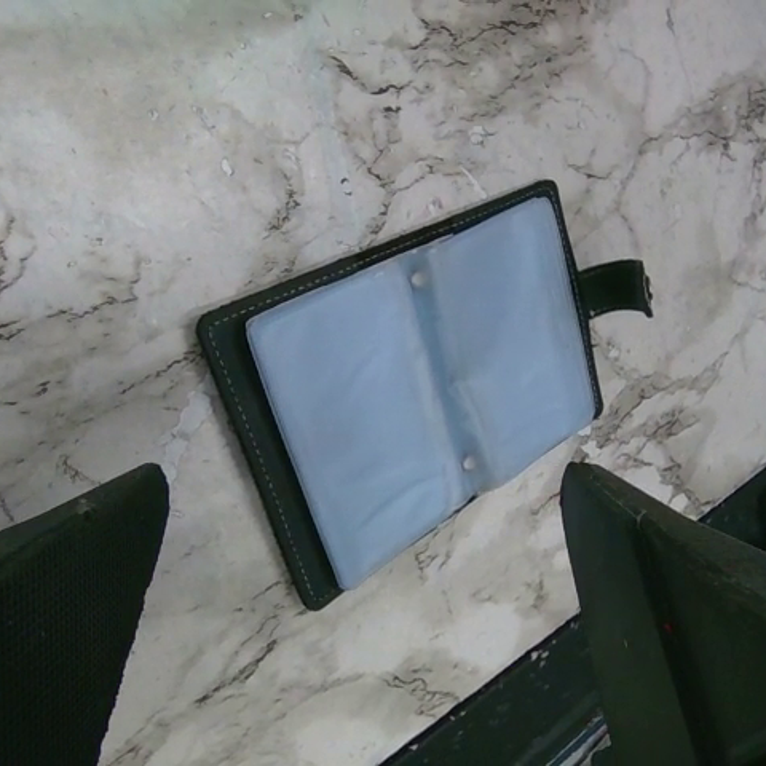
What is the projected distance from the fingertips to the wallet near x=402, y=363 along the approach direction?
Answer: Around 7.5 cm to go.
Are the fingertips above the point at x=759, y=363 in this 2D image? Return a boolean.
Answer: False.
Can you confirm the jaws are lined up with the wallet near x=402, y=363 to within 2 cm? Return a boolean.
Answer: false
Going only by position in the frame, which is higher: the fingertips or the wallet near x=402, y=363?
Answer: In the frame, the wallet near x=402, y=363 appears higher than the fingertips.
